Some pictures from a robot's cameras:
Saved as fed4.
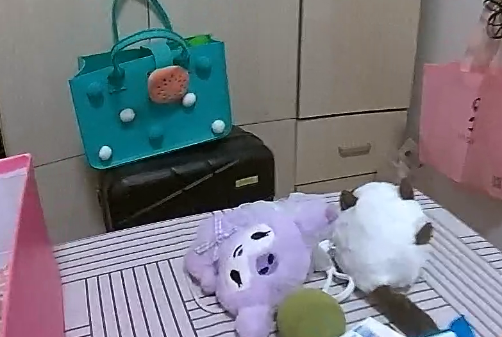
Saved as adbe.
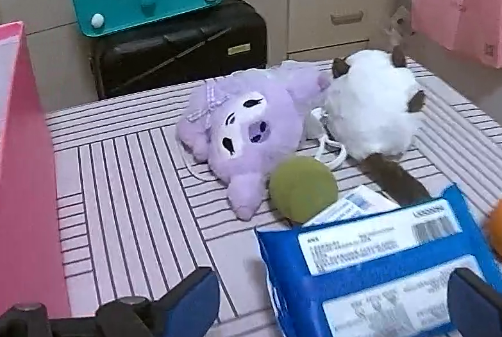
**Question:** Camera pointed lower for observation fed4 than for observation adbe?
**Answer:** no

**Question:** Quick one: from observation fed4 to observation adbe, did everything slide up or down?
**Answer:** up

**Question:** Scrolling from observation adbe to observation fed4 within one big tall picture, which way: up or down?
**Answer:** up

